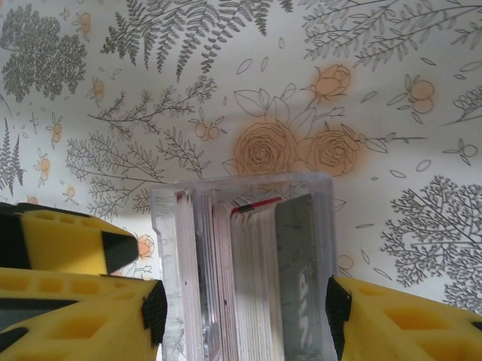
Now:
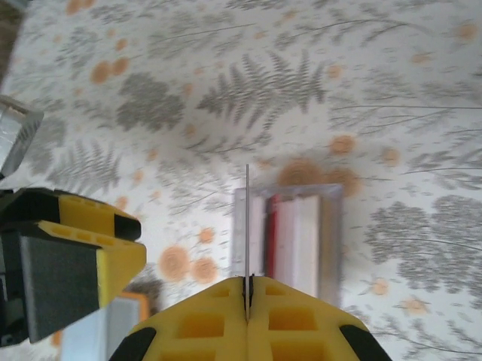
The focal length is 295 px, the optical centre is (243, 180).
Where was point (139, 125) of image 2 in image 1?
[34, 90]
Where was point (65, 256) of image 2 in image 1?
out of view
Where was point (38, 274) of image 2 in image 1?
out of view
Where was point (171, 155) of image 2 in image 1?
[80, 130]
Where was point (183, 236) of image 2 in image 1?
hidden
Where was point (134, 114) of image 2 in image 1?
[25, 74]
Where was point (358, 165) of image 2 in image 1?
[362, 116]
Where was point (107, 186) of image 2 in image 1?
[12, 184]
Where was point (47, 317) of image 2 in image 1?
moved
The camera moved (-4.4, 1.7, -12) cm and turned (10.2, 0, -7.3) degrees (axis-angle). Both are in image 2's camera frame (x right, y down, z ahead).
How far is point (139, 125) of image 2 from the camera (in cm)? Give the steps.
Match in image 1: (34, 90)
Lens distortion: small
Without the rotation = (34, 90) rotated by (-10.2, 0, 7.3) degrees = (53, 121)
Parallax in x = 53 − 139 = -86 px
Pixels from centre = 53 − 243 = -190 px
Depth = (focal length × move right − pixels from centre × move ahead) ÷ parallax = (295 × (-4.4) − (-190) × (-12)) ÷ (-86) = (-1298 − 2280) ÷ (-86) = -3578 ÷ (-86) = 41.6 cm
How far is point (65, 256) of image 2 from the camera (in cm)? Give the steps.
Match in image 1: out of view, so can't triangulate
Depth by eye ≈ 15.0 cm
